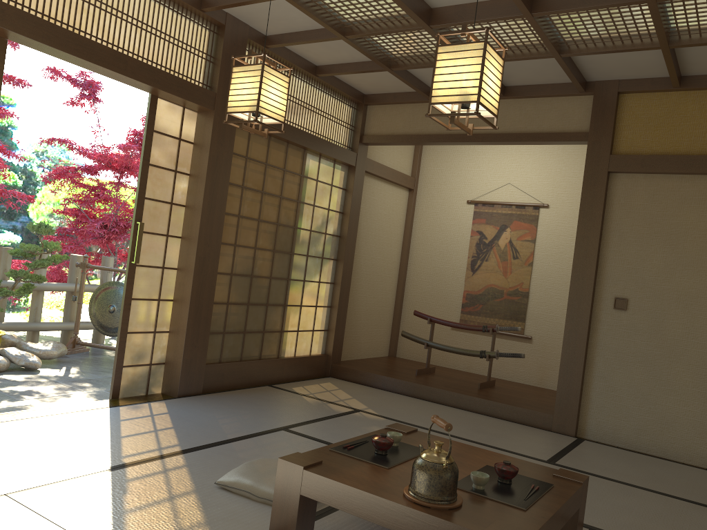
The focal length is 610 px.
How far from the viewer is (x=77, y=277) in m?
6.94

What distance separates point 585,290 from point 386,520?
351cm

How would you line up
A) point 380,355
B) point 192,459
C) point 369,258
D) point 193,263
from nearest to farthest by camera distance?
point 192,459 < point 193,263 < point 369,258 < point 380,355

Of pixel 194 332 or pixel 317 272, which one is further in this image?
pixel 317 272

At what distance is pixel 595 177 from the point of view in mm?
5131

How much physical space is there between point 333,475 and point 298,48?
4.02 metres

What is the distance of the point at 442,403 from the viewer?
5.73m

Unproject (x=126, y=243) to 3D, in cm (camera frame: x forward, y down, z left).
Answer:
(1082, -38, 402)

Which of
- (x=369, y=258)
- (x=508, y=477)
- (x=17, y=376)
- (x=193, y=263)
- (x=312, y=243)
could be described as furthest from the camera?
(x=369, y=258)

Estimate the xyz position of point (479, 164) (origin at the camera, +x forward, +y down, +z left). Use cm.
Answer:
(723, -119, -149)

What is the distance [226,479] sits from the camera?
9.81 feet

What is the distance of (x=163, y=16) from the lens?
4.36 m

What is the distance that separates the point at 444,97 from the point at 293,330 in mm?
3844

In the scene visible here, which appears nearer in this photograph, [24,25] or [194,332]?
[24,25]

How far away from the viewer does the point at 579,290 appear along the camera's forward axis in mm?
5134

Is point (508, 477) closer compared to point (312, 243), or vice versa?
point (508, 477)

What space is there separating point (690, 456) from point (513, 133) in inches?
119

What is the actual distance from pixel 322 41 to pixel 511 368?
4.07m

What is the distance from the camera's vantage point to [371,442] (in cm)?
288

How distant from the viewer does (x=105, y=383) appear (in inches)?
209

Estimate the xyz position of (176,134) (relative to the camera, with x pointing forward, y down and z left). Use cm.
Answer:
(469, -100, 136)

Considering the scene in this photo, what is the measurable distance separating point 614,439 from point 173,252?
384 cm

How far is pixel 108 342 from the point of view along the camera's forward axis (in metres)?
8.00
